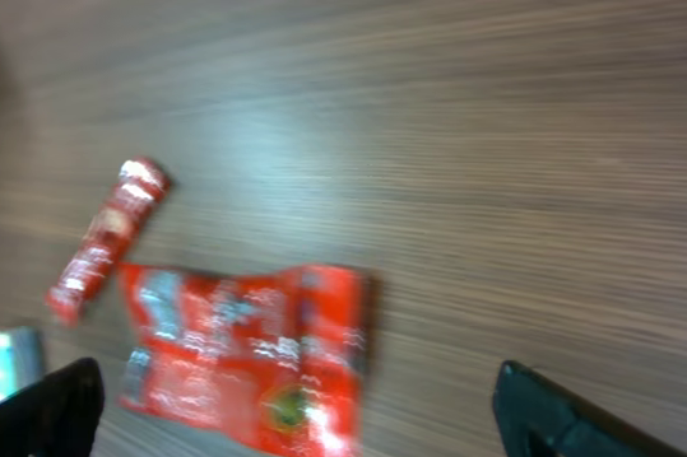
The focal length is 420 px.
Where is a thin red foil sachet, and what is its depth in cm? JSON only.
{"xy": [142, 186], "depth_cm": 29.2}
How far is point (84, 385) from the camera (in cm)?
8.7
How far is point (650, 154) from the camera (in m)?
0.16
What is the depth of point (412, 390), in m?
0.21
